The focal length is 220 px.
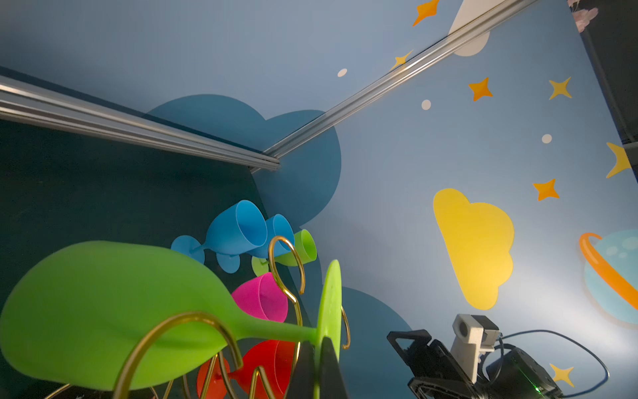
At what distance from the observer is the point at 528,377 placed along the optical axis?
0.325 m

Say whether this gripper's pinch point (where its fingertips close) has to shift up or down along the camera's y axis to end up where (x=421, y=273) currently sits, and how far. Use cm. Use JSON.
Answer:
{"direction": "down", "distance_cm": 10.1}

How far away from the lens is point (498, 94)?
1.919ft

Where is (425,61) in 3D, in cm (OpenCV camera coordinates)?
(30.0, -40.5, 60.5)

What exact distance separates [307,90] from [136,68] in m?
0.339

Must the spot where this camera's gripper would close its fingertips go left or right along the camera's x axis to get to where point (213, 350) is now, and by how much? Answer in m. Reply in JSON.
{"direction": "left", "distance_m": 0.043}

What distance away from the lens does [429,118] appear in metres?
0.639

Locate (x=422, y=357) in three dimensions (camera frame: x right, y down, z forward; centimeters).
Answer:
(18.4, 21.4, 37.9)

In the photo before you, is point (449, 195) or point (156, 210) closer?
point (156, 210)

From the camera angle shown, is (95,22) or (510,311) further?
(510,311)

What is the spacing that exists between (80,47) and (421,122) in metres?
0.702

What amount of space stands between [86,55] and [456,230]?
2.702 feet

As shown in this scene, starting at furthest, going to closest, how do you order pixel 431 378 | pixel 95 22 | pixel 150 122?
pixel 150 122, pixel 431 378, pixel 95 22

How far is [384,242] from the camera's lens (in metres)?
0.730

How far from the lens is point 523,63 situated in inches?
22.10

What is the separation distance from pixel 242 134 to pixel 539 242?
0.852 m

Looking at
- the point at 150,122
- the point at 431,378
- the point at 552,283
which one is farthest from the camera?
the point at 552,283

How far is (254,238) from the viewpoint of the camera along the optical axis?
0.424m

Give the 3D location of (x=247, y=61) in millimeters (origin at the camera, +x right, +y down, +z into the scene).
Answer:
(-113, -253, 380)

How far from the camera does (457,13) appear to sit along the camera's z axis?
0.498 m

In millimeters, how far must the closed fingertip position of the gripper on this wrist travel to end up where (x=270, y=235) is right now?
385

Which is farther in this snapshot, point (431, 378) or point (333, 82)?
point (333, 82)

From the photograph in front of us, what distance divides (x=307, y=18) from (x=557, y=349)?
0.978 meters

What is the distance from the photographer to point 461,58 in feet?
1.958

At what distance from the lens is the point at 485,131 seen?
1.984 feet

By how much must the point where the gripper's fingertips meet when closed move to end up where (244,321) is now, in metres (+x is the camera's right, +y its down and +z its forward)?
(-0.029, -0.012, 0.001)

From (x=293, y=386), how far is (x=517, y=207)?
30.81 inches
